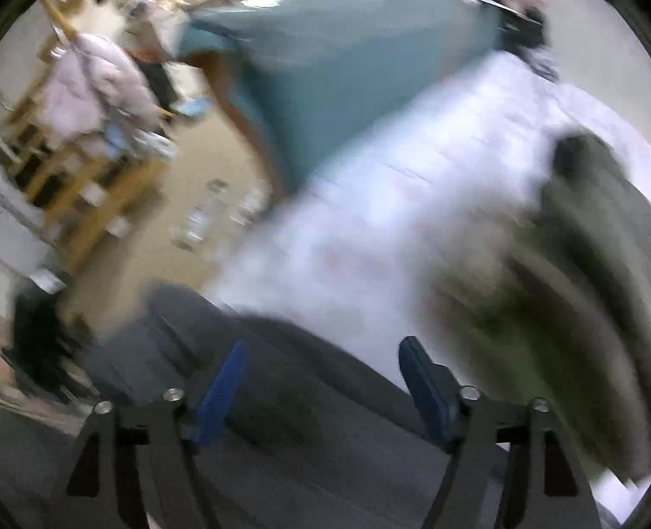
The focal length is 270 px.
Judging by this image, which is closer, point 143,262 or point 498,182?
point 498,182

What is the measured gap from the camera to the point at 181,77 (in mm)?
1385

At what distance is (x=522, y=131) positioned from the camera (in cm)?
30.8

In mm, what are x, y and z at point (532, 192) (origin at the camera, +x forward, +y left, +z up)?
(245, -256, 91)

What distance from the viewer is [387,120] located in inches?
11.94

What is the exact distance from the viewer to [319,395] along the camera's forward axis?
0.579 feet

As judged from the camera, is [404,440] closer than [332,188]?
Yes

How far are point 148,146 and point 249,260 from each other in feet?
3.999

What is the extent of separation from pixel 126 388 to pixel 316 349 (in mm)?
189

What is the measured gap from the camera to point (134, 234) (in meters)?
1.014

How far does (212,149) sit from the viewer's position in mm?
1198

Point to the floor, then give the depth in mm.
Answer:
(145, 252), 945 mm

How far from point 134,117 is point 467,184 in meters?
1.281

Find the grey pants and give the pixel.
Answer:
(289, 482)

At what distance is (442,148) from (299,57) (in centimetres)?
20.3

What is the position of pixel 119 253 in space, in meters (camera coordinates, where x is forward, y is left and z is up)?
(0.981, 0.980, 0.059)

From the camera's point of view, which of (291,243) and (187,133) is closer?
(291,243)

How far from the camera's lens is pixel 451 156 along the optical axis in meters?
0.275

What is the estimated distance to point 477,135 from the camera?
298 mm
